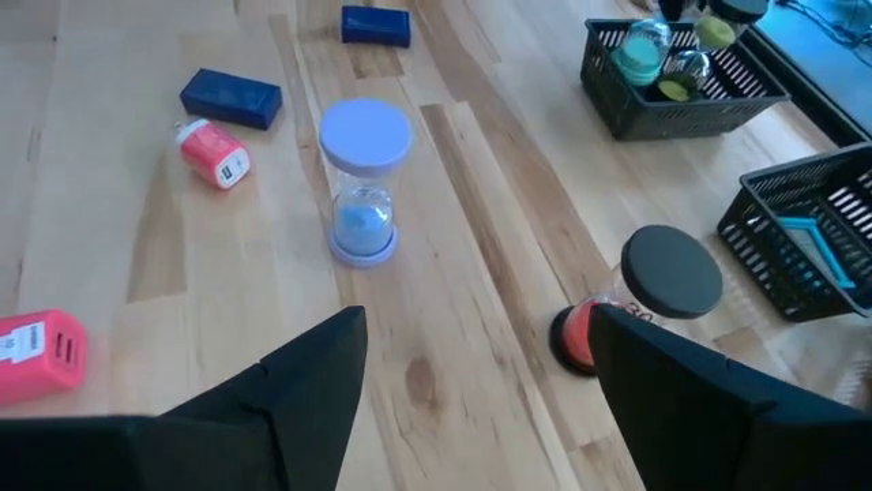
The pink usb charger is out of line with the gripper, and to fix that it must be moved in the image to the right.
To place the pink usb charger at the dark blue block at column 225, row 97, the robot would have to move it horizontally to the right in the image.
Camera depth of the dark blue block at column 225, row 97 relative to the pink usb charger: farther.
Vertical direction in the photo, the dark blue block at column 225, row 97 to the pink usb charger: down.
